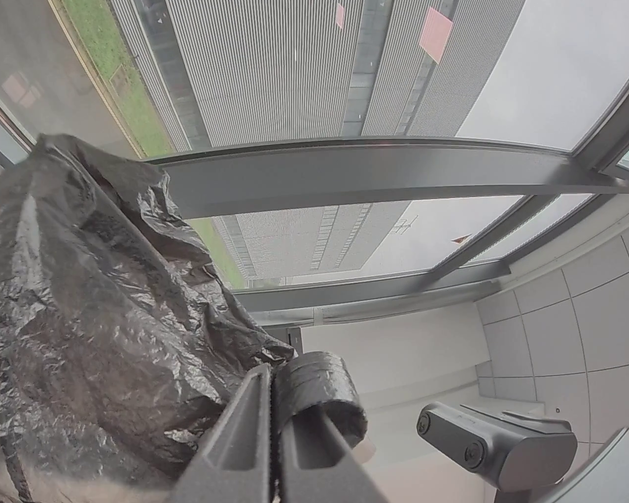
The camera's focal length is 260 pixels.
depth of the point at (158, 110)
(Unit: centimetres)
46
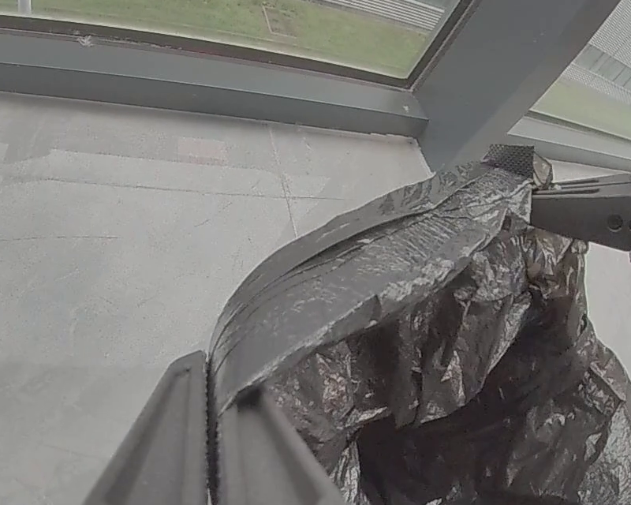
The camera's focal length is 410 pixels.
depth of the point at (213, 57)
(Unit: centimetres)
49
